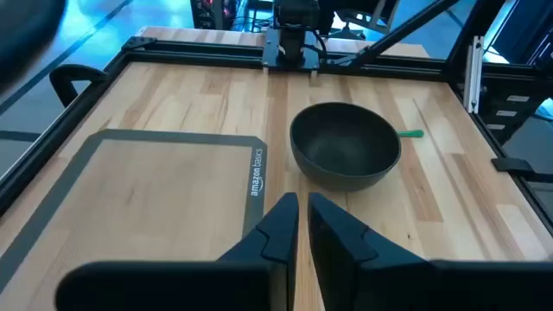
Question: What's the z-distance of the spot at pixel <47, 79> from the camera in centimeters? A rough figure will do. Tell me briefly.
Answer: In this image, the depth of the spot at pixel <47, 79> is roughly 205 centimetres.

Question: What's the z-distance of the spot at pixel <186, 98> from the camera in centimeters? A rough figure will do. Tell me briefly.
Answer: In this image, the depth of the spot at pixel <186, 98> is roughly 54 centimetres.

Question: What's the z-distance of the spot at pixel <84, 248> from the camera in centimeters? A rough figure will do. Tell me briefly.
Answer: In this image, the depth of the spot at pixel <84, 248> is roughly 33 centimetres.

